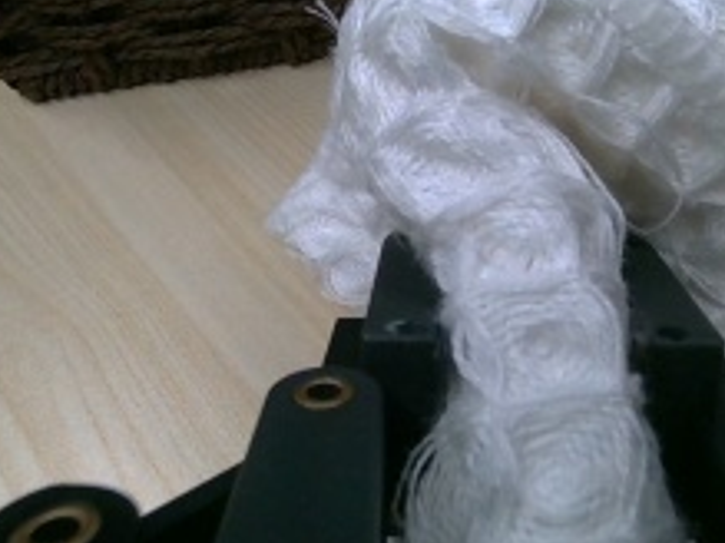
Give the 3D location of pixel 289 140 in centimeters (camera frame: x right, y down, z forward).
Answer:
(-1.9, -3.5, 19.3)

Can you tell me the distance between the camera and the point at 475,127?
0.277 ft

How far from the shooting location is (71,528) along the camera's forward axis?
62 mm

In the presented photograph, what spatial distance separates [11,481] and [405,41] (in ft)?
0.39

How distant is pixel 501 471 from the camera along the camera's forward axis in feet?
0.23

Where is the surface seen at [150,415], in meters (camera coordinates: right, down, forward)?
(-0.043, 0.029, 0.154)

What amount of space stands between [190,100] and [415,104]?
13.6cm

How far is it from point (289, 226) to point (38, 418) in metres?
0.08

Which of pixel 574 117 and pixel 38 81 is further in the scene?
pixel 38 81

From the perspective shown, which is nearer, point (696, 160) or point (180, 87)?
point (696, 160)

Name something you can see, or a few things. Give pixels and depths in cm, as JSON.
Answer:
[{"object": "crumpled white woven cloth", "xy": [617, 183], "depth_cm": 8.7}]

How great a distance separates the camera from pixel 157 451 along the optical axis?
0.490 ft

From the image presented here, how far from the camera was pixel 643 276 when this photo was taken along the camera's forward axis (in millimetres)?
84

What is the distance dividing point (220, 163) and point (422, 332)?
128 mm

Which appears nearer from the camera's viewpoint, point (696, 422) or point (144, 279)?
point (696, 422)

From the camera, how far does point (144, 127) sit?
0.20 m

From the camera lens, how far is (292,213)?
0.11 meters

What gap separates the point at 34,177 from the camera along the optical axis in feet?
0.66
